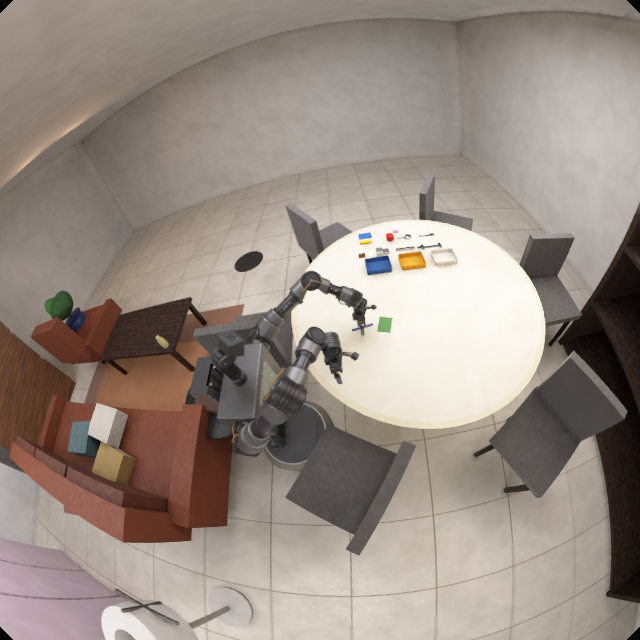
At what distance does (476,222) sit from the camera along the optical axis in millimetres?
3153

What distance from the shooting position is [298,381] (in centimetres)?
79.3

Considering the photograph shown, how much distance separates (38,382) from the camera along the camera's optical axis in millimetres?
2246

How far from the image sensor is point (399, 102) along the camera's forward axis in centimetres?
396.0

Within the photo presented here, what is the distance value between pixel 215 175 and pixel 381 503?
21.396 ft

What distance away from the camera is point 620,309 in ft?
4.01

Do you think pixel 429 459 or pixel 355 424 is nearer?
pixel 429 459

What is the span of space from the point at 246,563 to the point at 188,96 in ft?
23.42

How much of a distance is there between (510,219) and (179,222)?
6.51m

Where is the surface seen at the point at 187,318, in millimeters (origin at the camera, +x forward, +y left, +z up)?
(3153, 1705, 19)

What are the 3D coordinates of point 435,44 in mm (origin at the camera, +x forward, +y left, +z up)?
(2792, -2218, 5291)

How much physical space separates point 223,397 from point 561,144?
4321mm

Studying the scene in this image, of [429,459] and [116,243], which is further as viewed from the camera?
[116,243]

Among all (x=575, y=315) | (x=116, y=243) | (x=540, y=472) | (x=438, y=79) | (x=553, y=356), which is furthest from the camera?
(x=116, y=243)

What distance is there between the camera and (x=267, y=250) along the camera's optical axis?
3.65 metres

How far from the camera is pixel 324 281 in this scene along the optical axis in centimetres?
127.9

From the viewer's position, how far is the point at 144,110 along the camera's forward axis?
11.886 feet

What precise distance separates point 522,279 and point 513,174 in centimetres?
318.7

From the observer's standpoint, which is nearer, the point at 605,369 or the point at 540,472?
the point at 540,472

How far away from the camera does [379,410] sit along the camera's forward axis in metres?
1.26

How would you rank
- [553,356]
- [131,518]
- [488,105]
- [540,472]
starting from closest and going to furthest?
1. [131,518]
2. [540,472]
3. [553,356]
4. [488,105]

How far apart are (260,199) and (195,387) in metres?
4.72

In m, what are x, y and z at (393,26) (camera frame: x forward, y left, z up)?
(2.617, -1.355, 5.412)
